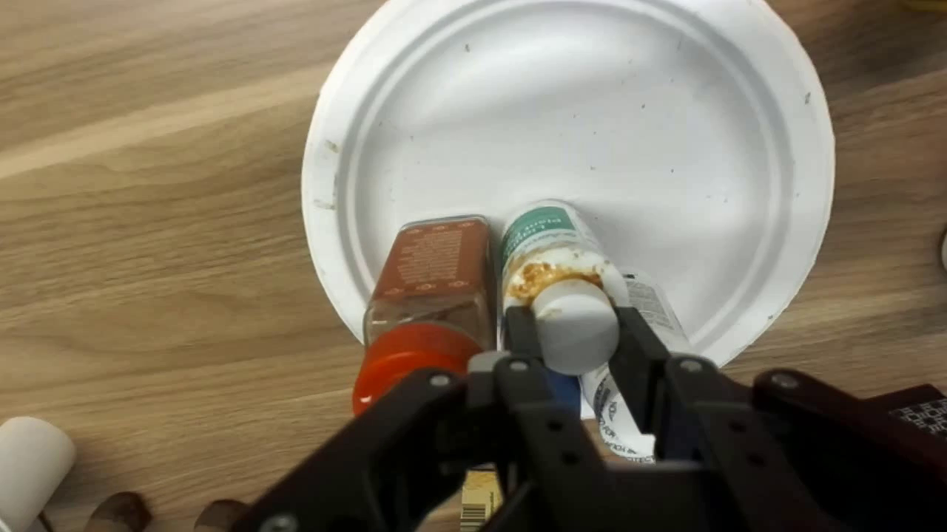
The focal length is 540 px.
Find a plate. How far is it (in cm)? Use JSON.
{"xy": [578, 132], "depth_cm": 23.0}
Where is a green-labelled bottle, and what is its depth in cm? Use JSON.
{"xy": [559, 270], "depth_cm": 17.2}
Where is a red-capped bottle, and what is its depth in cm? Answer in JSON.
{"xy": [430, 307], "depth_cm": 17.9}
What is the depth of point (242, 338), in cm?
28.8
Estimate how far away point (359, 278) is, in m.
0.249
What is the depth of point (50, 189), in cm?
25.3
